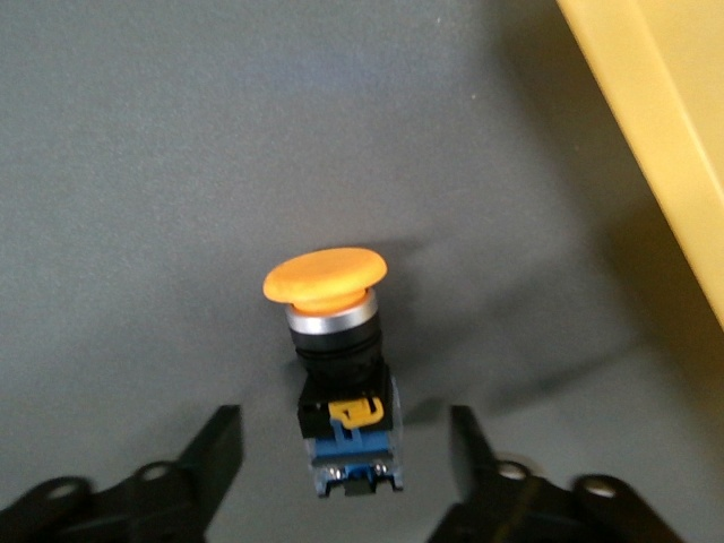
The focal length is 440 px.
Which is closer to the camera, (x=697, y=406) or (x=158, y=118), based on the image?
(x=158, y=118)

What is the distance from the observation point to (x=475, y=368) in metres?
0.17

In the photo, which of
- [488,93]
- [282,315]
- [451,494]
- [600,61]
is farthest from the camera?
[451,494]

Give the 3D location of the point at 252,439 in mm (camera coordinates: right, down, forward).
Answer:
(-46, 69, 180)

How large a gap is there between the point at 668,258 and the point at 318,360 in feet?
0.41

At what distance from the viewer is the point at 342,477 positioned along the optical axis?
14.6 cm

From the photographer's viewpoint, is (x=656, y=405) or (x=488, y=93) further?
(x=656, y=405)

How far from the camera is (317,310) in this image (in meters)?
0.13

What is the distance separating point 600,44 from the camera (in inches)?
4.02

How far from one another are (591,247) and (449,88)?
0.07 meters

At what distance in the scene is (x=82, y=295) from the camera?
0.16 meters

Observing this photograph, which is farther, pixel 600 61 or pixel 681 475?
pixel 681 475

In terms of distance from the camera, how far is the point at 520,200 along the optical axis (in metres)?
0.15

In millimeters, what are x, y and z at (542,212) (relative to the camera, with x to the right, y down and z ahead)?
(60, -21, 147)

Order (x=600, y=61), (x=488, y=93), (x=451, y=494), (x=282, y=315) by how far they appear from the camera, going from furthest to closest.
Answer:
(x=451, y=494)
(x=282, y=315)
(x=488, y=93)
(x=600, y=61)

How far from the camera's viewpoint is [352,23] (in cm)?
13.2

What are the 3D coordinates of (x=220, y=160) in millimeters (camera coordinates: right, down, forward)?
(-49, -38, 146)

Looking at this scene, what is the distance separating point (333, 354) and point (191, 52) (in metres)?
0.10

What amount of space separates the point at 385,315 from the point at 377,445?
45mm

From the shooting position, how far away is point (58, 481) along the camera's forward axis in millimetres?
102

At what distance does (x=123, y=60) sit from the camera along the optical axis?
0.451 feet

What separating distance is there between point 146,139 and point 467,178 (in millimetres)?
108

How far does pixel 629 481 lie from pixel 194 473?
171mm
